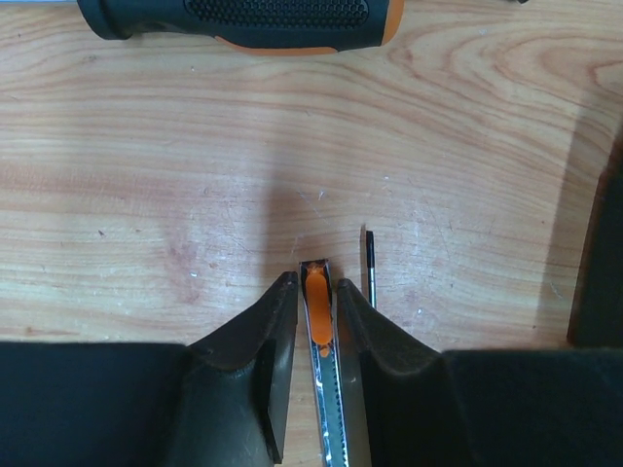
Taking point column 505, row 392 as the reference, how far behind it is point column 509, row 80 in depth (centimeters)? 10.8 cm
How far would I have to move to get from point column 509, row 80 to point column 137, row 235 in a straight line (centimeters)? 15.2 cm
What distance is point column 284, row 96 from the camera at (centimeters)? 13.8 cm
